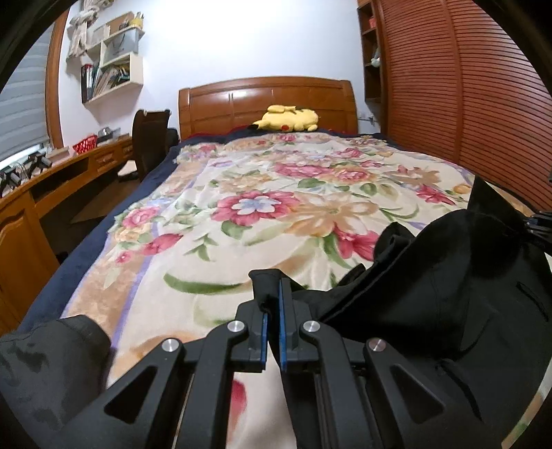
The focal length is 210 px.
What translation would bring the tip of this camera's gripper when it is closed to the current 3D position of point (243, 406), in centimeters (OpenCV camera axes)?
(-2.8, 12.8, 1.2)

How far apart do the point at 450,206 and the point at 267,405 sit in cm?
62.0

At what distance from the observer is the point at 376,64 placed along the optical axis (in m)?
1.15

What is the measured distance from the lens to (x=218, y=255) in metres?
0.34

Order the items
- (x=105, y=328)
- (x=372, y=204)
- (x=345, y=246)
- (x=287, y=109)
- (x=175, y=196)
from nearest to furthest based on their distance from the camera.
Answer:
(x=105, y=328)
(x=345, y=246)
(x=372, y=204)
(x=175, y=196)
(x=287, y=109)

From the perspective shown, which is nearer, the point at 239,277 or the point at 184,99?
the point at 239,277

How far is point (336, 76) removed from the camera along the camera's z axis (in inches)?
55.99

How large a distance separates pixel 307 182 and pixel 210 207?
11.85 inches

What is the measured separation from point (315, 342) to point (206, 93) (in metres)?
1.78

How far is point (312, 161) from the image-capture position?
871mm

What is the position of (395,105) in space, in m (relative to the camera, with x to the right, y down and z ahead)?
(0.865, -0.887, 1.145)

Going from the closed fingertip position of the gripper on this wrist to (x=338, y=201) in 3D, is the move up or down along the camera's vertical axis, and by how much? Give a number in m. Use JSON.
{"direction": "up", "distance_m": 0.102}

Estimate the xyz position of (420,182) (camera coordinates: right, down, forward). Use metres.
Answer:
(0.500, -0.159, 0.587)

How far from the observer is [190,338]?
20.8cm

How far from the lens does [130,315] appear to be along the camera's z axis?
22.9 centimetres

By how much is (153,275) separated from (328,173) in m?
0.63

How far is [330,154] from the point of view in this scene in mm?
970

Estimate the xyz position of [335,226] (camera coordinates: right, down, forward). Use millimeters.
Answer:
(119, -5, 401)

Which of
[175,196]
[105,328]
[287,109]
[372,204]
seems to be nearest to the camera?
[105,328]

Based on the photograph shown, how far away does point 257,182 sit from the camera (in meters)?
0.65

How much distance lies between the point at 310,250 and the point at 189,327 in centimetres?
21.7

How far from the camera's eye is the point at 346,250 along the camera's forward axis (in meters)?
0.34

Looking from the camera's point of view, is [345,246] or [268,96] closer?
[345,246]

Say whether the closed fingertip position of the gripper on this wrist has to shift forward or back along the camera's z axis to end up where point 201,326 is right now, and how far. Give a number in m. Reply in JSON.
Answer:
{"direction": "forward", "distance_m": 0.093}

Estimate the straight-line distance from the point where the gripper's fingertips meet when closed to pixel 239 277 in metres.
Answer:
0.18

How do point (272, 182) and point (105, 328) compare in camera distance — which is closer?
point (105, 328)

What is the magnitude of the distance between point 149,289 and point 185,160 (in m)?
0.95
